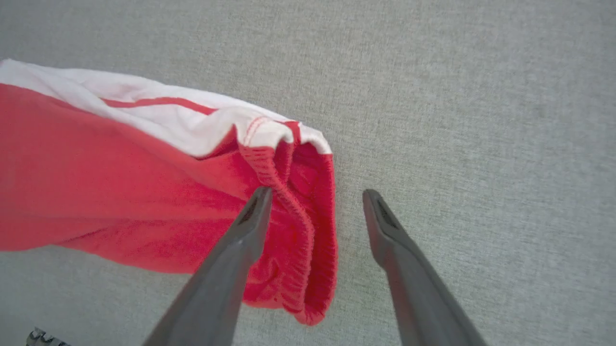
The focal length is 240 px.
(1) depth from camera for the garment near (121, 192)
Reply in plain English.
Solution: The camera is separated from the garment near (121, 192) by 0.146m.
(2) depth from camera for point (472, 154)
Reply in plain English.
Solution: The camera is separated from point (472, 154) by 0.135m.
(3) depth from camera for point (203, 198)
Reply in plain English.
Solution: The camera is separated from point (203, 198) by 0.138m.
